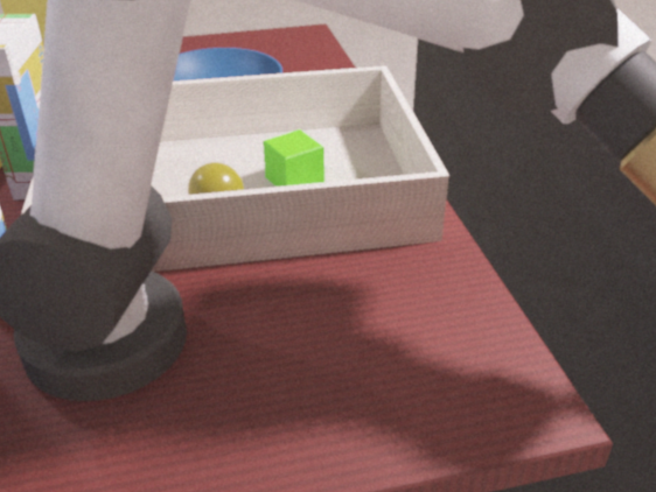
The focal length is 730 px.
lens-to-block located at x=293, y=160 distance:
760 millimeters.
distance the spot at x=0, y=484 to the block located at x=293, y=160:
410 millimeters.
range the spot at x=176, y=238 to the spot at x=253, y=458:
238 millimeters.
camera range to the box located at x=11, y=91:
715 millimeters.
